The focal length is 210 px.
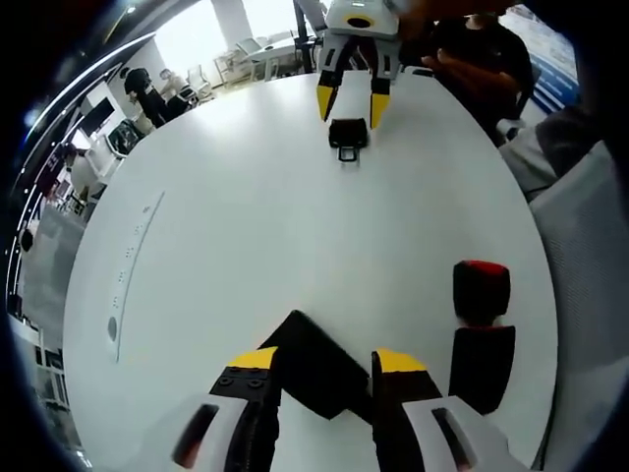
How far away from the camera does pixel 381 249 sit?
18.2 cm

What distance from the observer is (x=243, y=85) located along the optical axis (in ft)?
7.21

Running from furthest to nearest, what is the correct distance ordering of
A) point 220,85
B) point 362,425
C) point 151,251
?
point 220,85, point 151,251, point 362,425

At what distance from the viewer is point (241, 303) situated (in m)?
0.18

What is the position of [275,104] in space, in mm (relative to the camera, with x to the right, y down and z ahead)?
(-101, -296, 344)

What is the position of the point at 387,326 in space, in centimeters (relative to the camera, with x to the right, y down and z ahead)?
(5.0, 6.2, 15.3)

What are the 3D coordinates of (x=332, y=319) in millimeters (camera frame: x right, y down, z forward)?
(6, 57, 162)

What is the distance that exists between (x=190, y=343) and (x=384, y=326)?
0.19 m

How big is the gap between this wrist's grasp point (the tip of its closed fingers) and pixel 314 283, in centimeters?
6.9

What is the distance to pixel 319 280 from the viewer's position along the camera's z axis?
177 mm

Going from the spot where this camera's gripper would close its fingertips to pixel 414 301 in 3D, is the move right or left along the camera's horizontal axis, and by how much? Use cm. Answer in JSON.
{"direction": "right", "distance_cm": 7.1}

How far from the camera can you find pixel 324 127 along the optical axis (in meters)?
0.28

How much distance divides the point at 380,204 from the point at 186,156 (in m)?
0.38

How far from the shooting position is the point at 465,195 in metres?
0.20

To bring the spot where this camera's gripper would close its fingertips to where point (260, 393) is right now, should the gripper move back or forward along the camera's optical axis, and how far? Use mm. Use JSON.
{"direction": "back", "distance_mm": 54}

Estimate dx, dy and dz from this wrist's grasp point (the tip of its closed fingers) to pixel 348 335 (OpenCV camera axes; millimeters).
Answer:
(15, 10, 39)

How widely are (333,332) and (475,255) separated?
153mm

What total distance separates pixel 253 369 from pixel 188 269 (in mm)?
179

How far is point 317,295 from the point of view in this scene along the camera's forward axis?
172mm

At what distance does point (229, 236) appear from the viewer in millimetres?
212

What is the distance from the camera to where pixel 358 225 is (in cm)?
19.5

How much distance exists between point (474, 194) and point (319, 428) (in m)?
0.29

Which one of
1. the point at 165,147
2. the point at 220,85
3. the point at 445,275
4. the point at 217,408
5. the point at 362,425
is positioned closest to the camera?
the point at 217,408

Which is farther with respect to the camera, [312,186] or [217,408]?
[312,186]

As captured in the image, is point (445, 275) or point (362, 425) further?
point (445, 275)

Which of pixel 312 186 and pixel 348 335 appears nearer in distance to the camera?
pixel 348 335

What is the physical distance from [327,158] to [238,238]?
14.3cm
